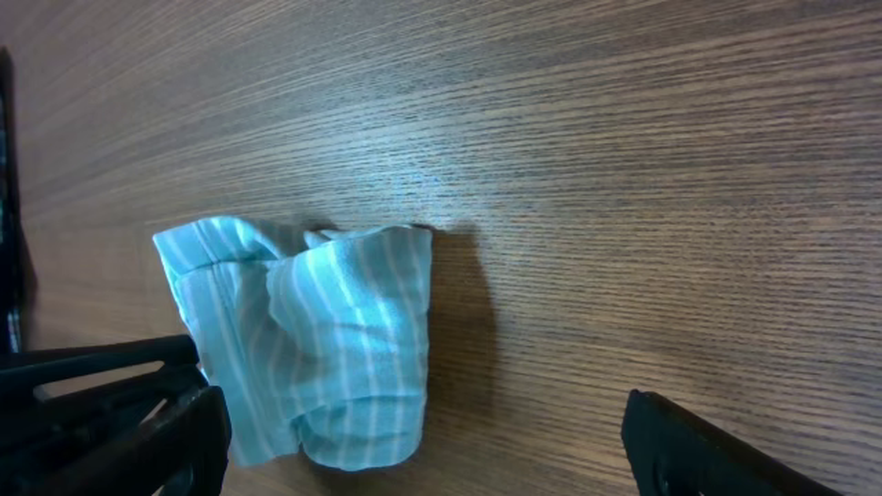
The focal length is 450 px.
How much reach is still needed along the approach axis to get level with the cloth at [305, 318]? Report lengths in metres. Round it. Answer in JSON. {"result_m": 0.07}
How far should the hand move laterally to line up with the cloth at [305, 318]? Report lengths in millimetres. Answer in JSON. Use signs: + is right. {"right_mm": -51}
